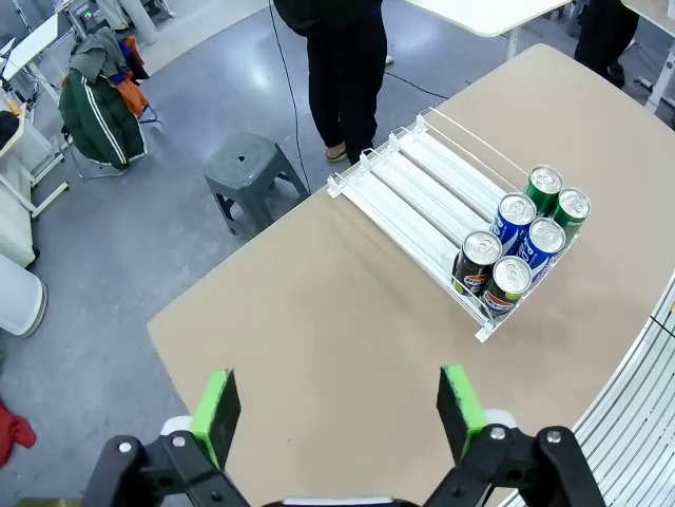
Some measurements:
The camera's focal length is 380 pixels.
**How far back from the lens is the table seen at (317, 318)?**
about 58.8 centimeters

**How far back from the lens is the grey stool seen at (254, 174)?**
about 135.8 centimeters

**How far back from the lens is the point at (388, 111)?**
about 198.9 centimeters

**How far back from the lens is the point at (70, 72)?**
about 144.1 centimeters

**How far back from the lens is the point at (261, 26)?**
about 265.8 centimeters

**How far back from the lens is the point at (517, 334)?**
about 52.6 centimeters

